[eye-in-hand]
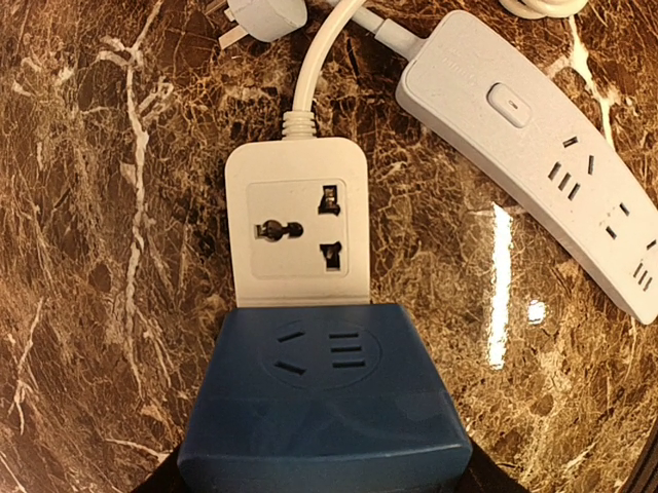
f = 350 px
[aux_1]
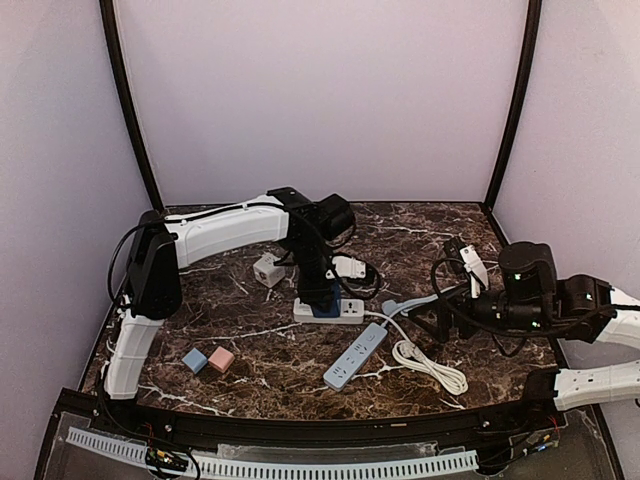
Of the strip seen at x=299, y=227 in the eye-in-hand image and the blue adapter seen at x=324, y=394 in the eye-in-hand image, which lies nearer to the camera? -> The blue adapter.
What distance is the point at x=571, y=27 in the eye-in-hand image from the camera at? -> 12.0 cm.
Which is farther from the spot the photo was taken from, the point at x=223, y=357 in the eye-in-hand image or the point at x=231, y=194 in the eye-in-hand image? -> The point at x=231, y=194 in the eye-in-hand image.
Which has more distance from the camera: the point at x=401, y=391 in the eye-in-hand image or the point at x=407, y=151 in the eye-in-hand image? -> The point at x=407, y=151 in the eye-in-hand image.
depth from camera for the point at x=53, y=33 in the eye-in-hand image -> 13.5 cm.
